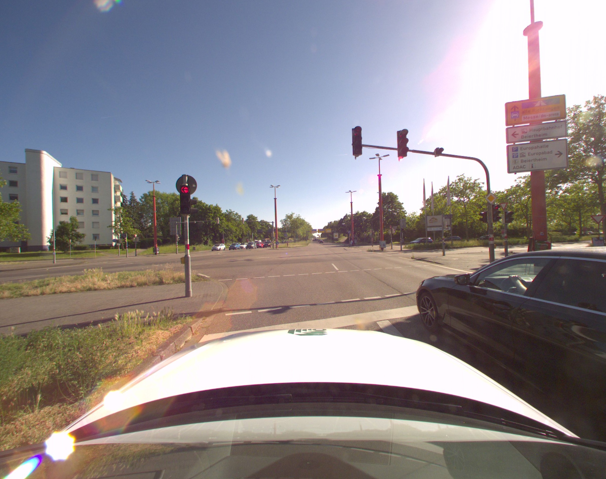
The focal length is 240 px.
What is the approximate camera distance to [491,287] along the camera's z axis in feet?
9.48

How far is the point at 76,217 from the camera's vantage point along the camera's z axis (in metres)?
54.1

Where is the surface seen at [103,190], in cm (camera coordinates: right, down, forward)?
(-4760, -1151, 5645)

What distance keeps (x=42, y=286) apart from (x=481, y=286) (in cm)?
1261

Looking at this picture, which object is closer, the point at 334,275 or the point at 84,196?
the point at 334,275

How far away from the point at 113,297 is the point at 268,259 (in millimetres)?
13064

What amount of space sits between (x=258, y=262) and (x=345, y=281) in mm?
9315

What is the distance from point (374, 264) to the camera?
1420 cm

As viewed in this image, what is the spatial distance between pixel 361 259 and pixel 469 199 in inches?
1156

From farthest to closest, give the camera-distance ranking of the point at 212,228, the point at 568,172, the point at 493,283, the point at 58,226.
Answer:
the point at 212,228 → the point at 58,226 → the point at 568,172 → the point at 493,283

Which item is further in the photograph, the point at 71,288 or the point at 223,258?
the point at 223,258

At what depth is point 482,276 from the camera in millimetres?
2955

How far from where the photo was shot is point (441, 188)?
125 feet

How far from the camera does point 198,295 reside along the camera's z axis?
701 centimetres

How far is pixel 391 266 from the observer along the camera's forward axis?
13.2 meters

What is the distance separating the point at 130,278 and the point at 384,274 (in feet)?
35.1

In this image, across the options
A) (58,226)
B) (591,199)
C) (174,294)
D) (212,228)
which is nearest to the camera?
(174,294)

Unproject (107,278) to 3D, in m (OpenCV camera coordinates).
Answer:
(-8.09, 1.60, 9.80)

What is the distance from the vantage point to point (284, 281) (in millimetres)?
9203

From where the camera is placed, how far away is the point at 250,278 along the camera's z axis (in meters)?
10.1

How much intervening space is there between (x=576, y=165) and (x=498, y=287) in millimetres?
32662

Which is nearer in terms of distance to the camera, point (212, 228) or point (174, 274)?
point (174, 274)

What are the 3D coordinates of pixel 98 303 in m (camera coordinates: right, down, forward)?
(-5.55, 1.72, 6.46)
